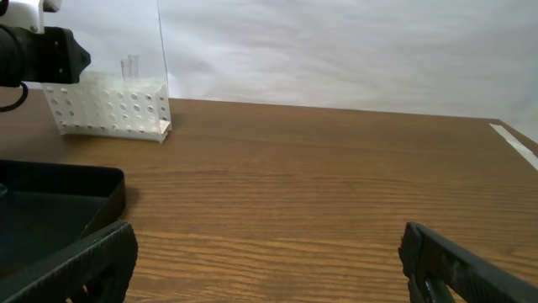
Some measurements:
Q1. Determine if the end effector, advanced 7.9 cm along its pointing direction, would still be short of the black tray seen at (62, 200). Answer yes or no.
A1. yes

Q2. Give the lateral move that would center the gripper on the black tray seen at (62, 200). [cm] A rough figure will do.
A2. left by 26

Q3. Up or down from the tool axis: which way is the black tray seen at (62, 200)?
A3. down

